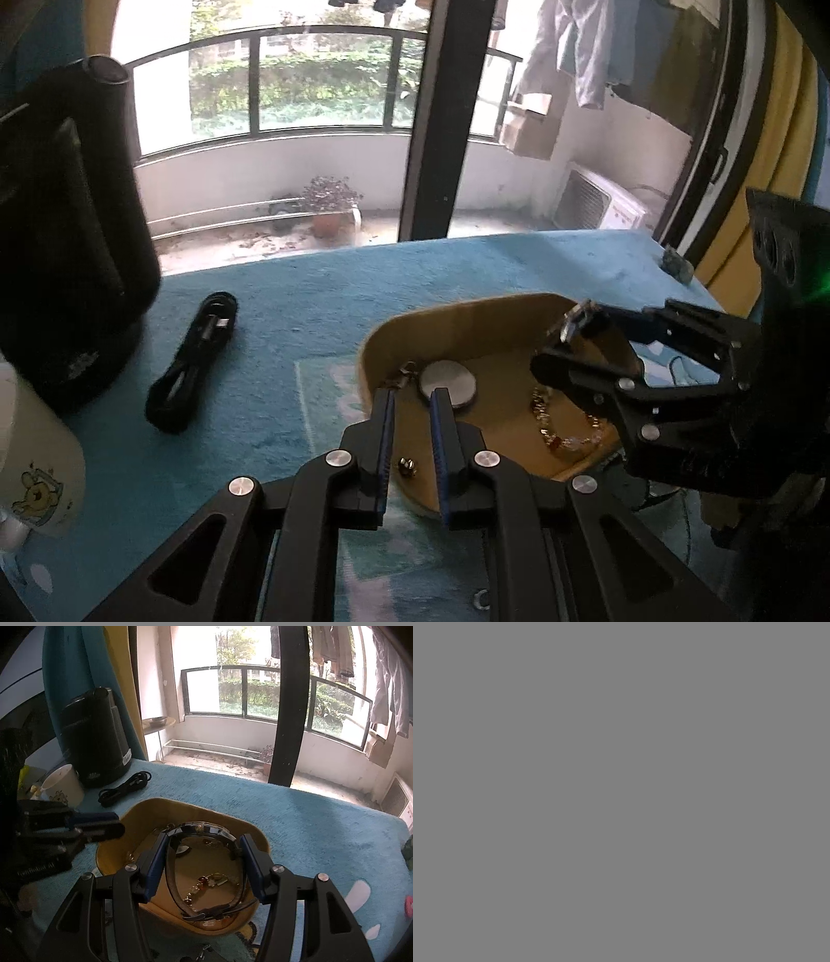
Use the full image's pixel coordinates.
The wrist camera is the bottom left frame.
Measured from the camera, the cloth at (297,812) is 0.217m away.
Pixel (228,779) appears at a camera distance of 0.301m.
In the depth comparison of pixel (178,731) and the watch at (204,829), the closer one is the watch at (204,829).
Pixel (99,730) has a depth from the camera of 0.218m.
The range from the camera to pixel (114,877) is 0.064m.
